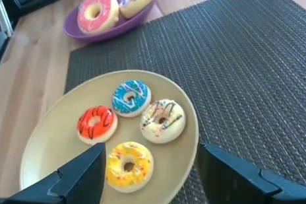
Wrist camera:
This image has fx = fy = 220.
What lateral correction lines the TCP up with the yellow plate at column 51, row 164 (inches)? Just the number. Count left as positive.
4.2

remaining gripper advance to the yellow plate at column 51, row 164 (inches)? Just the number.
4.7

